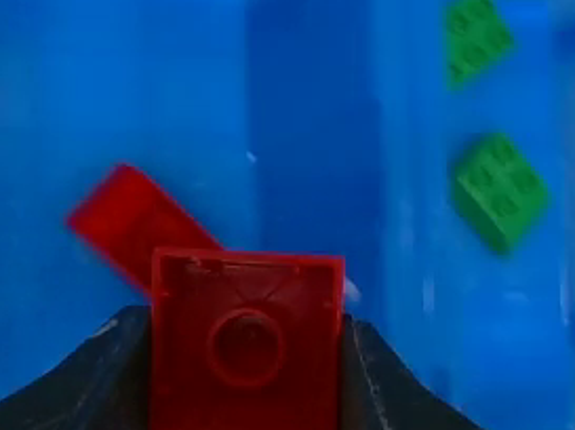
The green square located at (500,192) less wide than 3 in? Yes.
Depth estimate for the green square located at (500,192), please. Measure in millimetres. 356
